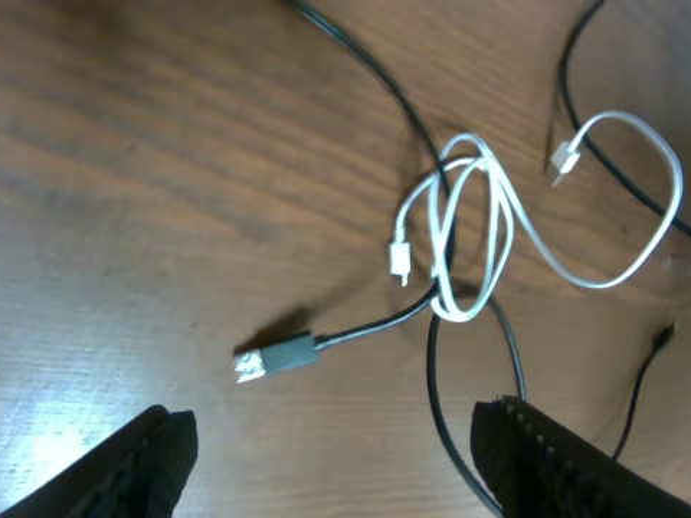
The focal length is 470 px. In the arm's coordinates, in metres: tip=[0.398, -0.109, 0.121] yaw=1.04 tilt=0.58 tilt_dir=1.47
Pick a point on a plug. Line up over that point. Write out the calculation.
Plug: at (565, 157)
Where the gripper would land: (176, 279)
Offset right in the picture ≈ 0.246 m
Offset up in the picture ≈ 0.053 m
Picture right, in the arm's axes = (cos(yaw), sin(yaw)) = (cos(1.04), sin(1.04)) = (0.506, 0.862)
Picture up, in the arm's axes = (-sin(yaw), cos(yaw)) = (-0.862, 0.506)
Move = offset right × picture right + offset up × picture up = 0.246 × (0.506, 0.862) + 0.053 × (-0.862, 0.506) = (0.079, 0.239) m
Target = tip + move = (0.398, -0.109) + (0.079, 0.239) = (0.477, 0.130) m
Length of the move = √(0.079² + 0.239²) = 0.252 m
Lined up already (within 0.02 m)? 0.252 ≥ 0.02, so no
